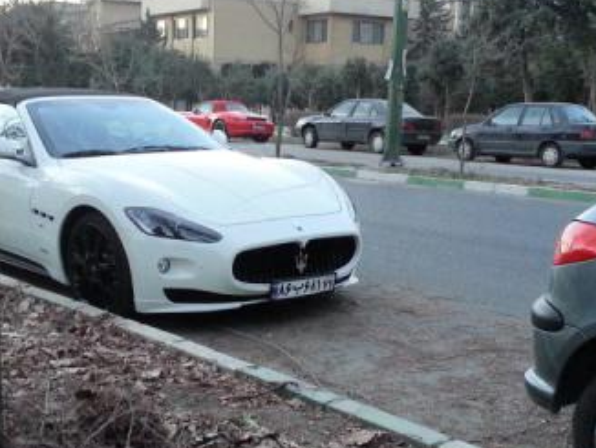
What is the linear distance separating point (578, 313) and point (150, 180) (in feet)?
11.0

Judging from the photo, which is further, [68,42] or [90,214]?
[68,42]

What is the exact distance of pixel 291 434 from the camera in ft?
13.6

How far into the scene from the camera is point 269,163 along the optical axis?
279 inches

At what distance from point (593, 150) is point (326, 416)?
66.5 ft

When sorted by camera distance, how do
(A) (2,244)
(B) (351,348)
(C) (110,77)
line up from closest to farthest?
(B) (351,348)
(A) (2,244)
(C) (110,77)

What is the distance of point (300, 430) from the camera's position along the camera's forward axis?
4.19m

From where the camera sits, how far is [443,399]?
5002 mm

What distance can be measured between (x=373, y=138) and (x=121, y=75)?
13769 mm

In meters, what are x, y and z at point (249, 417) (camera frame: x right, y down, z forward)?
(-0.21, 0.85, 4.32)

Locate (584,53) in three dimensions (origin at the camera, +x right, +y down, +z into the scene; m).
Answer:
(10.63, -6.32, 37.15)

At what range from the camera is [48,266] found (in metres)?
6.87

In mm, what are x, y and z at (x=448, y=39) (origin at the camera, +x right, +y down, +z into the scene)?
(6494, -7965, 42904)

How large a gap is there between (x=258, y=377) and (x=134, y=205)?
1813 millimetres

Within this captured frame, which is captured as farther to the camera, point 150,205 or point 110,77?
point 110,77

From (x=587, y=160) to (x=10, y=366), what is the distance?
2052cm

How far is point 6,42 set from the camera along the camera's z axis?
3325cm

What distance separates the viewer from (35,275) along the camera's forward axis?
801 cm

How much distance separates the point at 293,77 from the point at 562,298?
43.4 meters

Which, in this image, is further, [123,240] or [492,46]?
[492,46]

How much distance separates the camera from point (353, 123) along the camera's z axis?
29.2 metres

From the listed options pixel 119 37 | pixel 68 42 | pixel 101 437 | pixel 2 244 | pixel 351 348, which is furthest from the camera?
pixel 119 37

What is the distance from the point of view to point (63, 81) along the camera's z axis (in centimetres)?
3840
